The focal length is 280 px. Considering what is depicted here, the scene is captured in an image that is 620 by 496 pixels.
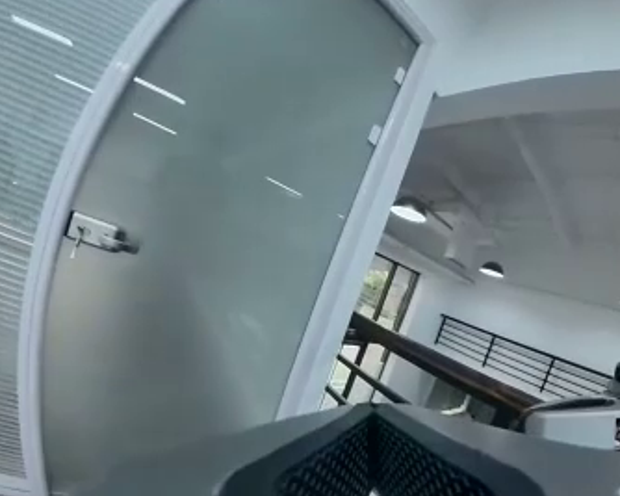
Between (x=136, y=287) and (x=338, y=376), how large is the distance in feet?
19.404

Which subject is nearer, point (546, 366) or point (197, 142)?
point (197, 142)

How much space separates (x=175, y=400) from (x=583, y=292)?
6.489 metres

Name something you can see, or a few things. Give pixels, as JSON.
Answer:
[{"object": "frosted glass door", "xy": [245, 208]}, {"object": "small metal handle", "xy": [99, 236]}]

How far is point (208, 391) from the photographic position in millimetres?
948

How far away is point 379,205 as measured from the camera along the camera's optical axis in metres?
1.118

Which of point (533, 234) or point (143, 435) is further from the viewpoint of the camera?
point (533, 234)

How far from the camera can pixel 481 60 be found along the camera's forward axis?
1.077 meters

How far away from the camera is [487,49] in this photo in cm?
107.1

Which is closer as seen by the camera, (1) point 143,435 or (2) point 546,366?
(1) point 143,435

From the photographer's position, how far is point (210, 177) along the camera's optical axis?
86.7 cm

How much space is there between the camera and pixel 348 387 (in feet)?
19.698

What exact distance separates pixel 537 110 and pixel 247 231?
1327mm

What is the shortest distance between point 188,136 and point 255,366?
814 millimetres

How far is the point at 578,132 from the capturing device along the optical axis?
6.824ft

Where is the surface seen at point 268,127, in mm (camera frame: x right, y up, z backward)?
(-147, 399, -918)

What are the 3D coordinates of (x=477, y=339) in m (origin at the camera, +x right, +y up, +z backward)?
(4.013, -2.217, -5.757)

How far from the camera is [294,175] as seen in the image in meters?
0.989
